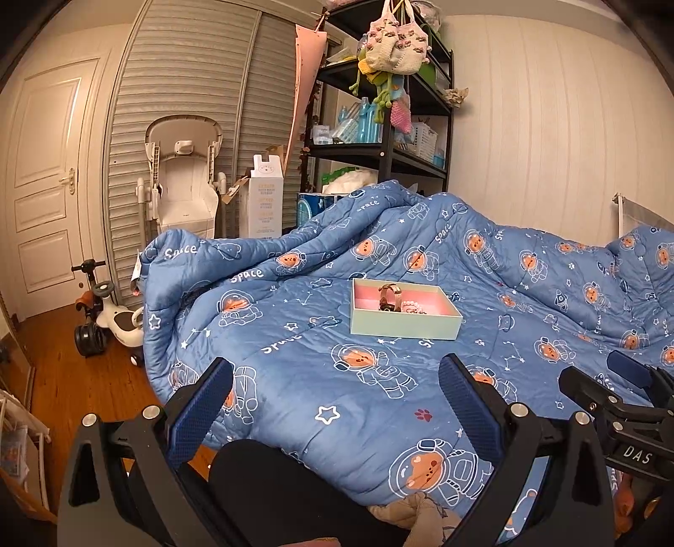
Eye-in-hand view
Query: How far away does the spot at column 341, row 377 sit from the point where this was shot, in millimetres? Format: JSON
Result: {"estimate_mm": 320}
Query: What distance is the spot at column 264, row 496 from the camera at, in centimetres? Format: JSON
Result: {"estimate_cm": 18.1}
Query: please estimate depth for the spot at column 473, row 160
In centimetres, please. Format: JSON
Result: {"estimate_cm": 132.0}
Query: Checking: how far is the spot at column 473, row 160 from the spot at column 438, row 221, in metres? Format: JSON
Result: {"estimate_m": 1.054}
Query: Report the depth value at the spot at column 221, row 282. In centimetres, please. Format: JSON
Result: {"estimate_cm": 49.1}
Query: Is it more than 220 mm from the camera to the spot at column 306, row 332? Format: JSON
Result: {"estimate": true}
